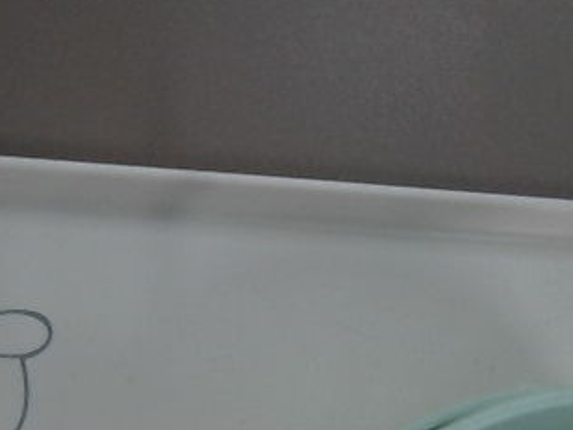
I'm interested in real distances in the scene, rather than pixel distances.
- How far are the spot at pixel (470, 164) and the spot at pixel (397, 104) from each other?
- The segment joining the spot at pixel (470, 164) and the spot at pixel (397, 104) has a length of 2.5 cm.
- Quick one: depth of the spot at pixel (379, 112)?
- The range from the camera to the spot at pixel (379, 112) is 24.0 cm.
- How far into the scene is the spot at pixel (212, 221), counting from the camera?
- Along the camera's viewing axis, the spot at pixel (212, 221) is 22.2 cm out.
